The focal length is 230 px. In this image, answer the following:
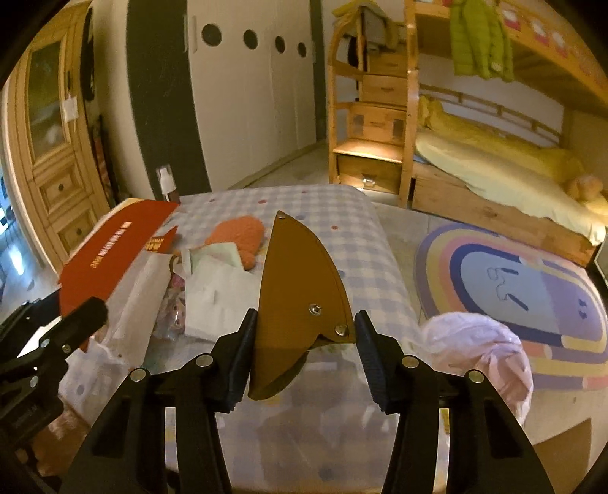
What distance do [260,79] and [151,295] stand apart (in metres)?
1.739

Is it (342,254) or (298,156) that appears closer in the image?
(342,254)

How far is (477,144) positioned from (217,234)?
2112 mm

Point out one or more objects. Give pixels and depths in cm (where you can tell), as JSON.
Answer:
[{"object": "orange knitted mitt", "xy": [239, 239], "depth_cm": 27.1}, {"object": "clear plastic bag", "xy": [170, 315]}, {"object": "pink plastic bag", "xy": [479, 353], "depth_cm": 36.4}, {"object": "rainbow rug", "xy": [513, 281]}]

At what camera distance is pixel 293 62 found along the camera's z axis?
4.950 ft

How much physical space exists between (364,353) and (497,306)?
0.910 metres

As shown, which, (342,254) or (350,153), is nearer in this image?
(342,254)

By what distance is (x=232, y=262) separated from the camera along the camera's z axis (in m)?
0.234

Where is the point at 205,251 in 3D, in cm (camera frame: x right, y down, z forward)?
(-10.5, -0.7, 22.6)

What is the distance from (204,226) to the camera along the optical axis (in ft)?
1.161

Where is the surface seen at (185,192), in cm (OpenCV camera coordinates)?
(-67.0, -36.4, 113.1)

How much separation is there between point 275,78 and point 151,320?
1923mm

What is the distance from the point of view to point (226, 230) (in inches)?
10.97

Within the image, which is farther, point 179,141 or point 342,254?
point 179,141

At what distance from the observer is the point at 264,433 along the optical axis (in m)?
0.129

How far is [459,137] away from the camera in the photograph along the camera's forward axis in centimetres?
144.2

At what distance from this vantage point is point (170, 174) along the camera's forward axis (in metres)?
0.389

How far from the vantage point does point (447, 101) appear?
1649mm
